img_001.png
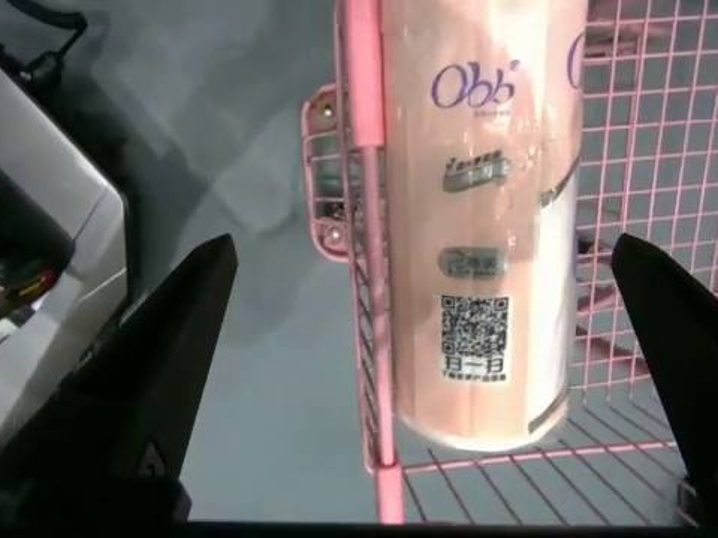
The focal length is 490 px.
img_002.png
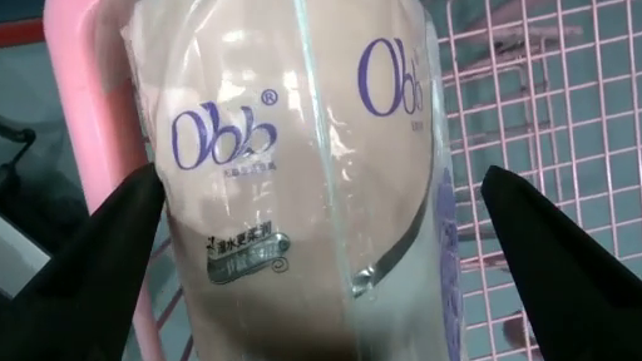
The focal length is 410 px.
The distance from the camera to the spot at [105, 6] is 12.3 centimeters.
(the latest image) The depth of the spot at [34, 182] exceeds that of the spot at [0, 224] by 20.7 centimeters.
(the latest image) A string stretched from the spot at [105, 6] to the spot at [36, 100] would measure 80.7 centimeters.
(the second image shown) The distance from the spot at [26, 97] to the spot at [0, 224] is 31.5 centimeters.
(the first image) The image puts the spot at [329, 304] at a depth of 97.4 centimeters.
